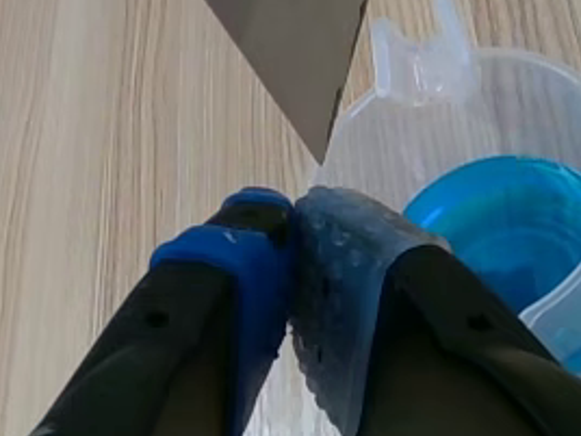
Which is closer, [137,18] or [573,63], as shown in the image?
[573,63]

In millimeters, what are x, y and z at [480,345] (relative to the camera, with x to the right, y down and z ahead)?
(19, 13, 87)

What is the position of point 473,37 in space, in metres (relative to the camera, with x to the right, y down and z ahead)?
(0.078, -0.077, 0.376)

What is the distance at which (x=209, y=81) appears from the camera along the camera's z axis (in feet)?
1.44

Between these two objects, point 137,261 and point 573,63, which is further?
point 137,261

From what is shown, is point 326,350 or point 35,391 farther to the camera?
point 35,391

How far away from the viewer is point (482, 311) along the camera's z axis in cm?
9.3

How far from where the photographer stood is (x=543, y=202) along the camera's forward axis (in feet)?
0.92

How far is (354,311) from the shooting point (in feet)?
0.36

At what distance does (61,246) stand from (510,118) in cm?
24.9

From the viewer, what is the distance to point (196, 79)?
0.44 meters

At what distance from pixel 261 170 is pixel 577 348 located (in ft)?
0.59

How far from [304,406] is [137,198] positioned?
0.15 metres

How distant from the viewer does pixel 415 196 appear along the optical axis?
29.8cm

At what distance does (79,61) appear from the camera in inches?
19.67

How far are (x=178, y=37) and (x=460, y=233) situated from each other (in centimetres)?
23.5

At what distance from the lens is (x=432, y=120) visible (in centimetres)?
27.8

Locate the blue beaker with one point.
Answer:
(525,218)
